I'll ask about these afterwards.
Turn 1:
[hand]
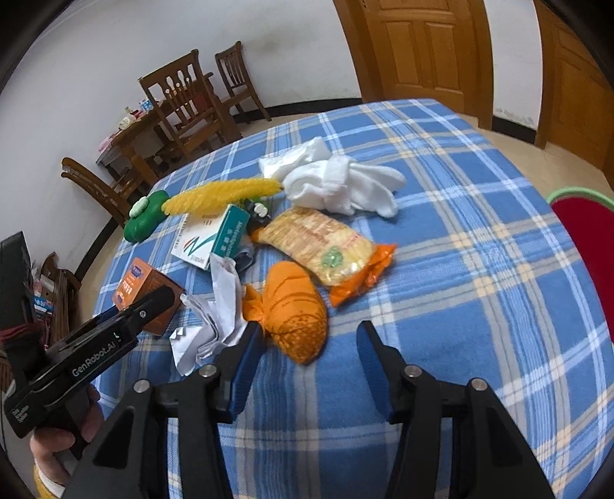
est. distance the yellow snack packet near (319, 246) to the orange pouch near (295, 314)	45 mm
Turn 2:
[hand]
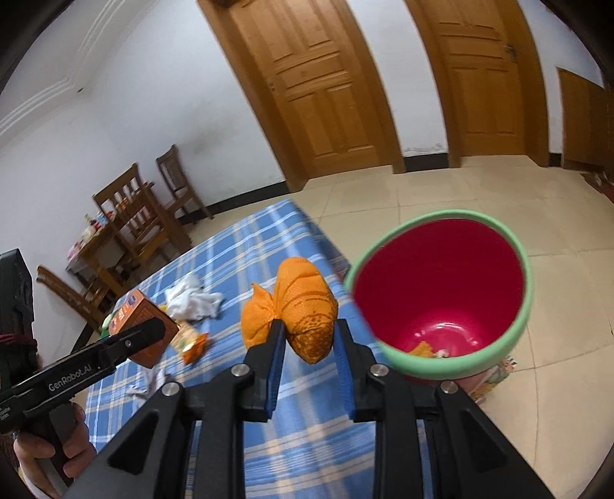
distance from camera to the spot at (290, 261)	140 mm
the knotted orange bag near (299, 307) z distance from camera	116 mm
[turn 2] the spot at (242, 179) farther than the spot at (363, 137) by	354 mm
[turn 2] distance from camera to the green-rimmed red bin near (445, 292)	388 mm
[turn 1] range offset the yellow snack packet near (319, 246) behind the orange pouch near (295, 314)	22 mm
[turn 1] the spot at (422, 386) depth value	66 mm
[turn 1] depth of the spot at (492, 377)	85 mm
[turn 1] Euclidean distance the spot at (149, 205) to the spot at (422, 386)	365 mm
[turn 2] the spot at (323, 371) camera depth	190 mm
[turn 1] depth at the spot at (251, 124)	2094 mm
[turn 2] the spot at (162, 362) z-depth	271 mm
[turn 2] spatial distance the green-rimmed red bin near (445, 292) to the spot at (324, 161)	1790 mm
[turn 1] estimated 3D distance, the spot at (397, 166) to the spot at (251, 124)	2457 mm
